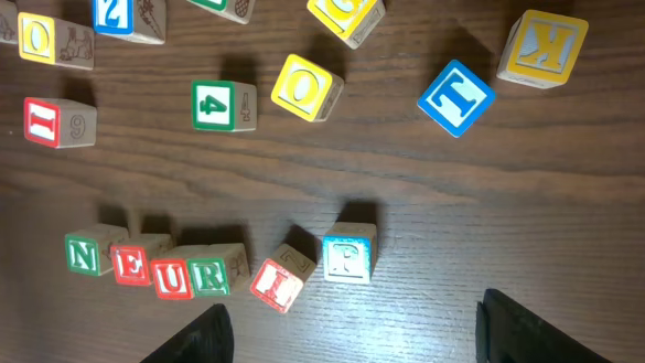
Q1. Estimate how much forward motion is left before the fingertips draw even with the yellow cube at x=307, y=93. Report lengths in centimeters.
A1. 14.0 cm

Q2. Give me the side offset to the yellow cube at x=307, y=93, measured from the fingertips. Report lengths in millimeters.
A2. 23 mm left

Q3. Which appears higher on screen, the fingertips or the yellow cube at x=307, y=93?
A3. the yellow cube at x=307, y=93

